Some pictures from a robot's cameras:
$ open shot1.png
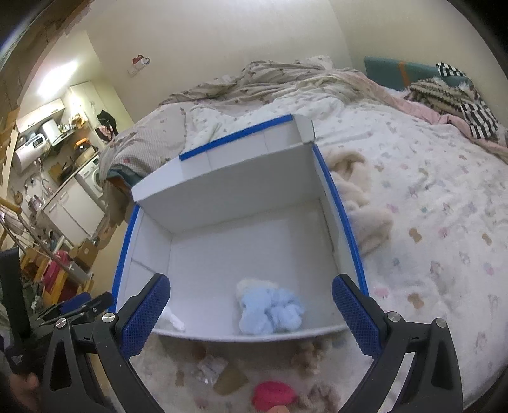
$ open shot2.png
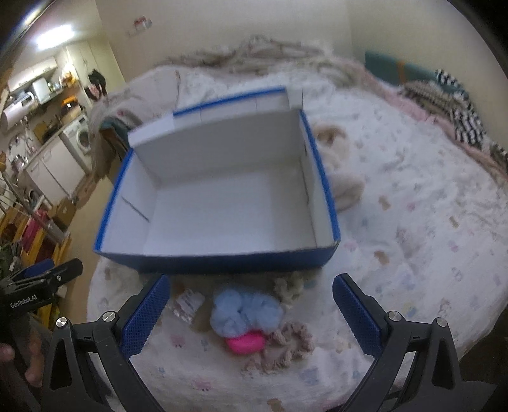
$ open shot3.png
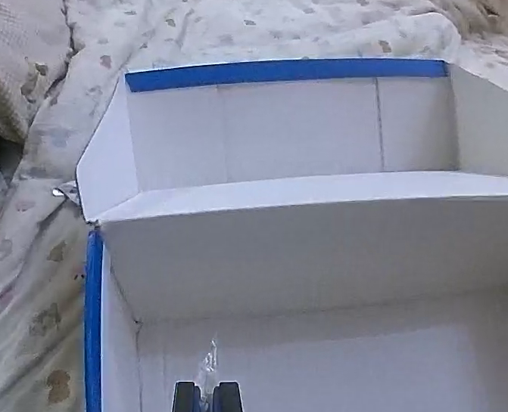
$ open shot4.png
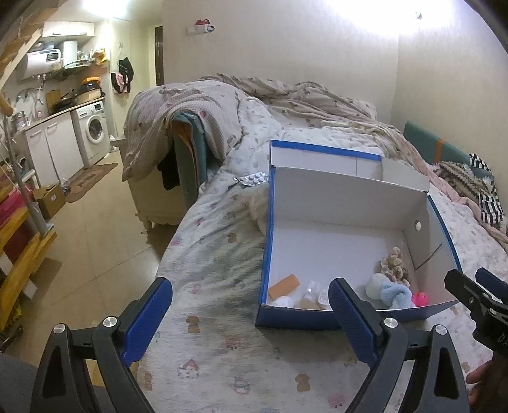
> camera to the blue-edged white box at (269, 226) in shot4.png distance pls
0.25 meters.
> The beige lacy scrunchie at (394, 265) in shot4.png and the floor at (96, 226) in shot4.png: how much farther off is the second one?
0.81 meters.
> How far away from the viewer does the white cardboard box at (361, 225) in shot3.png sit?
0.27 meters.
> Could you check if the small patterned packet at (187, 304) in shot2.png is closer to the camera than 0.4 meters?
Yep.
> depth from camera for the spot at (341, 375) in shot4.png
0.19 meters.
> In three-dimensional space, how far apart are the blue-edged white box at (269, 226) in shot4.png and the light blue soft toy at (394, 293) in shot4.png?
0.22 meters.
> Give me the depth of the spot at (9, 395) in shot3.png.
0.31 meters.
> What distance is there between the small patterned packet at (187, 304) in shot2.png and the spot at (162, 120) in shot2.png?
0.47 meters.
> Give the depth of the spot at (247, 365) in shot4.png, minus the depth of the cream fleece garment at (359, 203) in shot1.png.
-0.08 meters.
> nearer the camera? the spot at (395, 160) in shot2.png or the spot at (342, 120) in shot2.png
The spot at (395, 160) in shot2.png.
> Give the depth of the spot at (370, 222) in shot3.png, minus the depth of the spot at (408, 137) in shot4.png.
-0.98 meters.
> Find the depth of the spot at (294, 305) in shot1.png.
0.22 meters.
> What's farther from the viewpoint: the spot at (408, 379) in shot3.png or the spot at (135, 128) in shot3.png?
The spot at (135, 128) in shot3.png.
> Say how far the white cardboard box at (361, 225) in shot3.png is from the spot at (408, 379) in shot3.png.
0.13 meters.
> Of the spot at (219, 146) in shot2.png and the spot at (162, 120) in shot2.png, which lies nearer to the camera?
The spot at (219, 146) in shot2.png.
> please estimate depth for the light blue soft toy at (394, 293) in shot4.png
0.24 meters.
